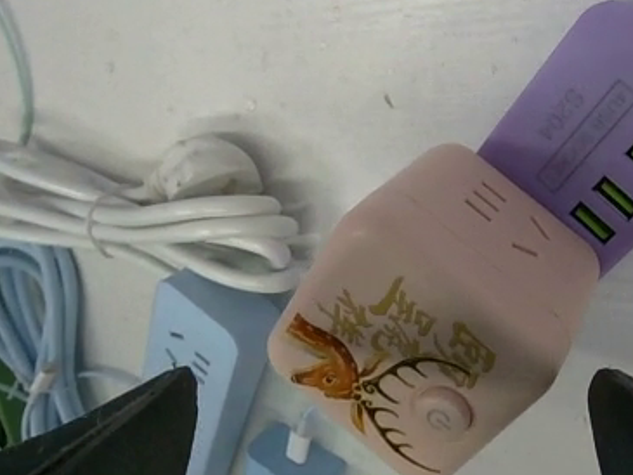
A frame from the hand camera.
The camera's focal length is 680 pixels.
**Determine whether point (172, 215) is positioned farther from the camera than the pink cube seen at (446, 337). Reply YES or NO.**
YES

**Please determine how far apart the pink cube seen at (446, 337) and point (564, 413) are. I need it in inches.**
4.5

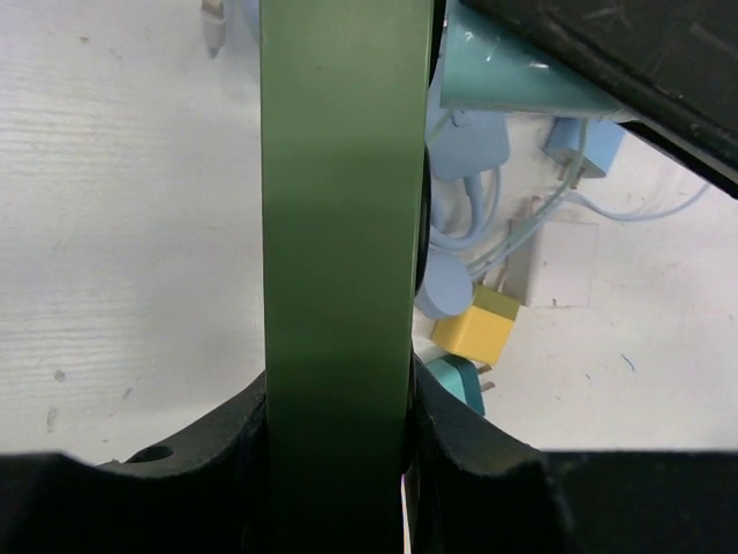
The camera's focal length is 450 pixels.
**Determine whether the white table seen at (115, 231) is positioned farther from the camera than the green socket strip seen at (334, 231). Reply YES or NO.**
YES

**Please determine how far apart the white table seen at (115, 231) and the green socket strip seen at (334, 231) are. I need it in inches.**
6.9

